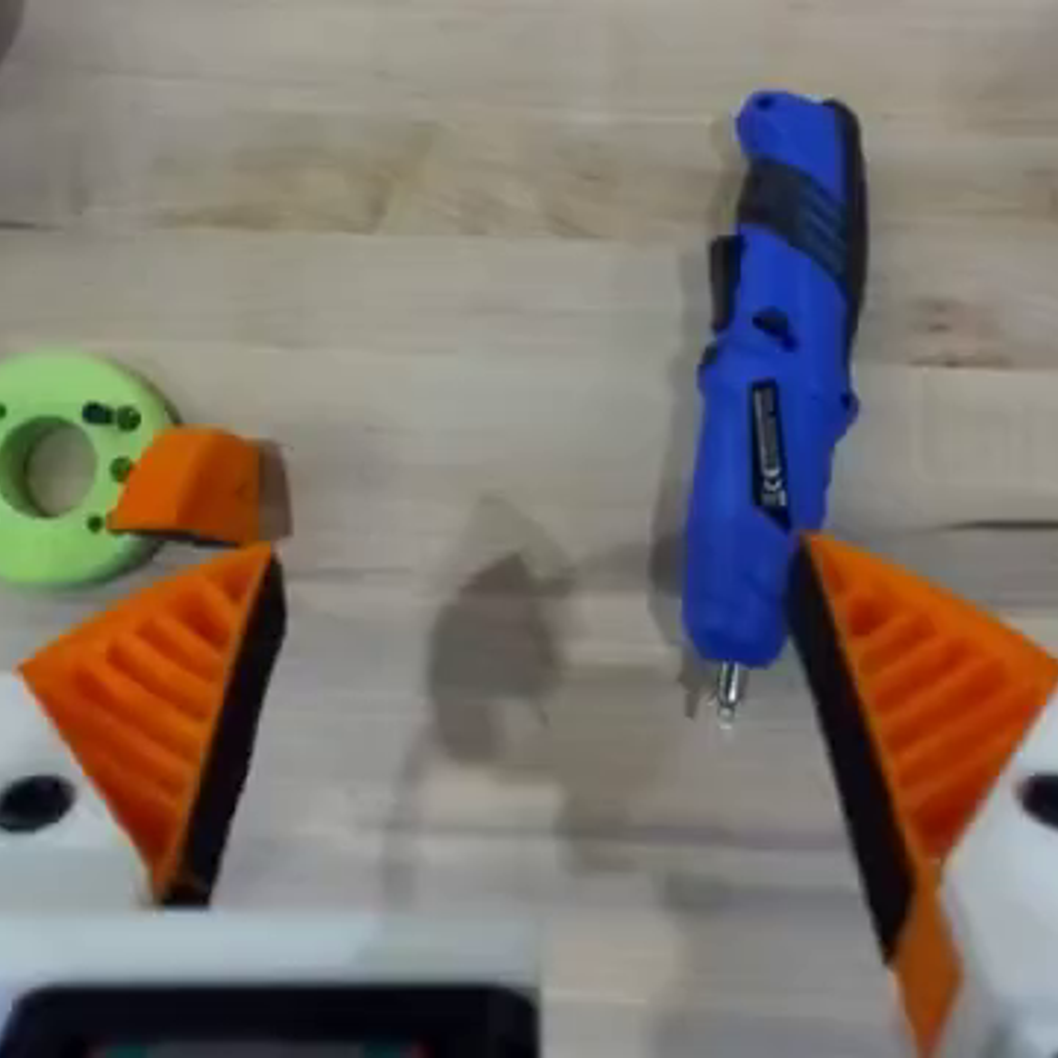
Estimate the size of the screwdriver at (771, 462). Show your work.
True size ≈ 19.9 cm
Endpoints: (756, 667), (799, 96)
Size in pixels = √((799 - 756)² + (667 - 96)²) = 573 px
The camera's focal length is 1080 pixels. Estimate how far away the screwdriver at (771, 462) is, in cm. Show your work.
Depth = focal length · true size / size in pixels = 1080 · 19.9 / 573 = 37.5 cm
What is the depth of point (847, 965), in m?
0.381
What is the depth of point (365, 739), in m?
0.397
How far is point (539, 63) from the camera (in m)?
0.419
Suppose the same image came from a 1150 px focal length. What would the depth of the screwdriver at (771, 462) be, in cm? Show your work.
Depth = focal length · true size / size in pixels = 1150 · 19.9 / 573 = 39.9 cm
